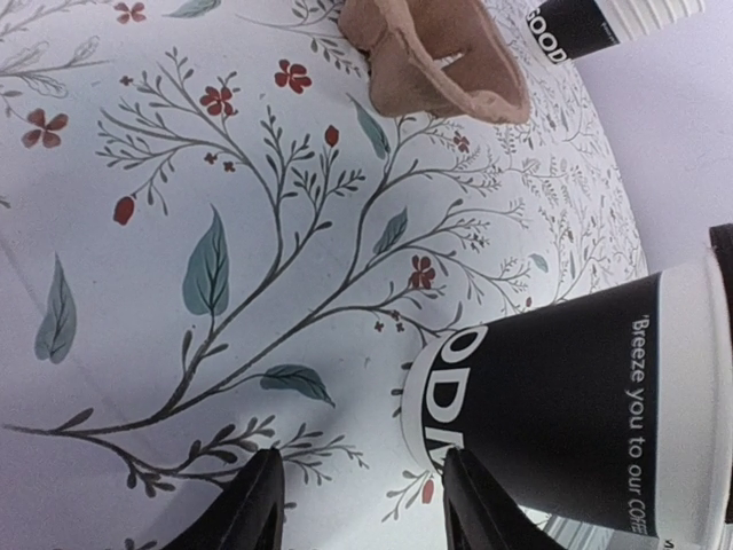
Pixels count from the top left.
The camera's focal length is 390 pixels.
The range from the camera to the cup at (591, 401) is 3.2 inches.
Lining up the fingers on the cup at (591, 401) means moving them 2.2 inches to the right and 0.9 inches up.
